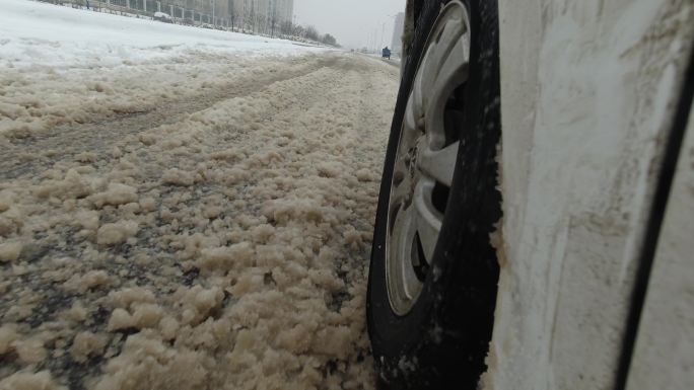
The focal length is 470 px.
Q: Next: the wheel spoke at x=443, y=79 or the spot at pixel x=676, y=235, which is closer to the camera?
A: The spot at pixel x=676, y=235.
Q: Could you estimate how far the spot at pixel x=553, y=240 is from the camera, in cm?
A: Roughly 34.7 cm.
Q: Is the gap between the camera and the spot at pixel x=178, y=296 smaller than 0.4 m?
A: No.
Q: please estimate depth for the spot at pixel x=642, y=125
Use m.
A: Roughly 0.299 m.
